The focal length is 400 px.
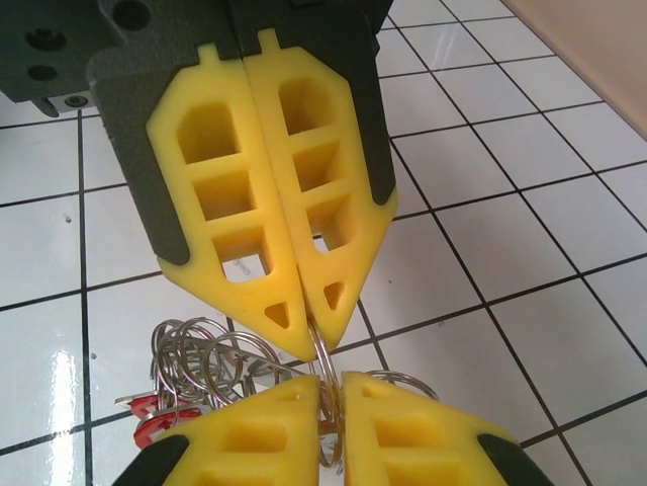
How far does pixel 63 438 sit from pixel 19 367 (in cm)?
6.1

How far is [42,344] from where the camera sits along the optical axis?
27.6 cm

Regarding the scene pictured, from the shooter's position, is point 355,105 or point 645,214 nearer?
point 355,105

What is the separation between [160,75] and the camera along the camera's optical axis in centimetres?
7.0

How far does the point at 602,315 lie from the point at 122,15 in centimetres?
38.6

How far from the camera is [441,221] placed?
369mm

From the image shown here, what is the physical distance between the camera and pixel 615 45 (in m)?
0.506

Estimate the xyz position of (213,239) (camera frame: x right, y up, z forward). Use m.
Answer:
(-0.021, 0.002, 0.078)

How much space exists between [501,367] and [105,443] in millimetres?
277

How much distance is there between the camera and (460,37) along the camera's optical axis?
0.546 meters

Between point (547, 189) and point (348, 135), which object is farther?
point (547, 189)

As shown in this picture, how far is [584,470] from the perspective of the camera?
0.265 m

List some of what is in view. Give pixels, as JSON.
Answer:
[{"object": "red tag", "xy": [153, 426]}]

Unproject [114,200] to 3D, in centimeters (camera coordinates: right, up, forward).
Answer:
(-18.2, 4.0, 34.7)

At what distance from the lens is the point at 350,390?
0.260 feet

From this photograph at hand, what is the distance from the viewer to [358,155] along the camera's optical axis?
3.27 inches

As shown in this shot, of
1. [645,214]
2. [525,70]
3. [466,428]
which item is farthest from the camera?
[525,70]

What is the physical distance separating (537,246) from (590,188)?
0.111m
